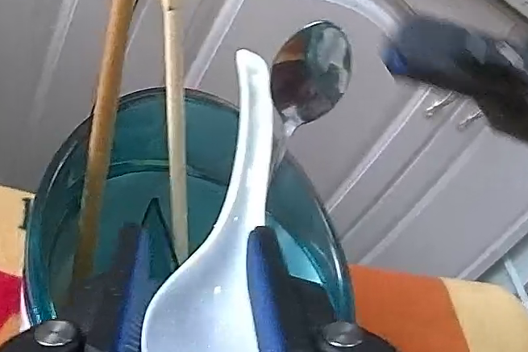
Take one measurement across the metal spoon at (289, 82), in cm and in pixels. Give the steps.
Real span: about 2.4 cm
Edges: (271, 65), (323, 115)
Apparent span = sqrt((323 - 271)^2 + (115 - 65)^2) = 72 px
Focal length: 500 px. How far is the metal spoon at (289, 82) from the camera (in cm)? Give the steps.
Depth = focal length * real span / apparent span = 500 * 2.4 / 72 = 16.7 cm
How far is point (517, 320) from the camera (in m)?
0.410
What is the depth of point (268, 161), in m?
0.146
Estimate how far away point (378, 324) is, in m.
0.338
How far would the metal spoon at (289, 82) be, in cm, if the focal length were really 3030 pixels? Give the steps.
Depth = focal length * real span / apparent span = 3030 * 2.4 / 72 = 101.0 cm
